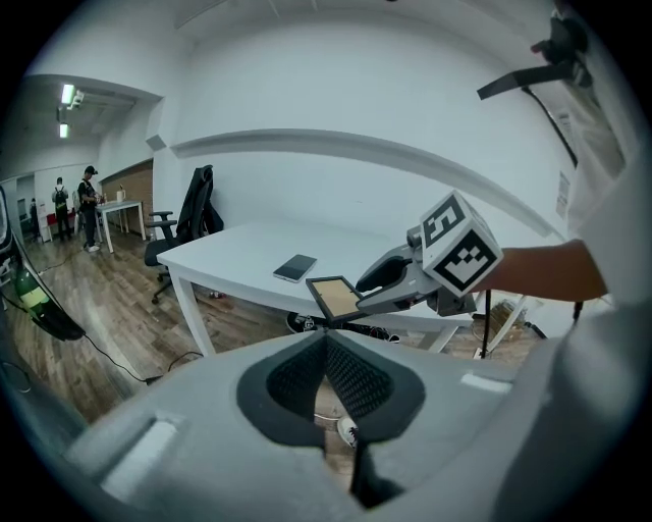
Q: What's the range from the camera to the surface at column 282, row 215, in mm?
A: 1397 millimeters.
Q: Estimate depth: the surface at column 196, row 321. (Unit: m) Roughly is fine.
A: 0.52 meters.
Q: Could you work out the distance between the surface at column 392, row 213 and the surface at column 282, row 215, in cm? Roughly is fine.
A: 100 centimeters.
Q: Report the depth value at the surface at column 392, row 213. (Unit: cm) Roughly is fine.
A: 125 centimeters.
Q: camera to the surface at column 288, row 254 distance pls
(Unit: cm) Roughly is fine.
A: 56 centimeters.
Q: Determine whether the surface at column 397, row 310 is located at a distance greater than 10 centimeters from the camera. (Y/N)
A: Y.
